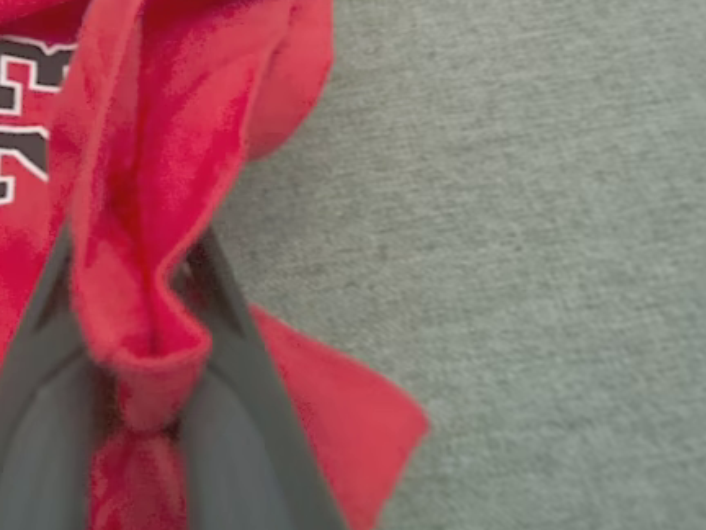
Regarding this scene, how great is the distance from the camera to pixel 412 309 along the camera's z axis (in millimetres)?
142

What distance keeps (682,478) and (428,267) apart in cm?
4.4

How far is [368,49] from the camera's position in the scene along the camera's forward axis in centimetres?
16.6

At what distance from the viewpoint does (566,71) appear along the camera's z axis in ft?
0.548

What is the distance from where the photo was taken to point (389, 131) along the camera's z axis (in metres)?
0.157

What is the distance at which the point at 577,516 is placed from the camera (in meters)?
0.131

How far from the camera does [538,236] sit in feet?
0.492

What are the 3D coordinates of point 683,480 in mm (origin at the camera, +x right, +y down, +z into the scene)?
(44, 29, 135)

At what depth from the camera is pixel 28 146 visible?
4.87 inches

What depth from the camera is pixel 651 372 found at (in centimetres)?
14.1

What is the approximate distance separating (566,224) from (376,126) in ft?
0.116

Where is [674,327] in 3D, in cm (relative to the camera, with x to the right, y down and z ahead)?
(4.7, 0.9, 14.5)

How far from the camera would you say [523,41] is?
0.170 m

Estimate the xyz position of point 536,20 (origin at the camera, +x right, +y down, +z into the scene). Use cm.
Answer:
(3.6, -4.9, 17.3)
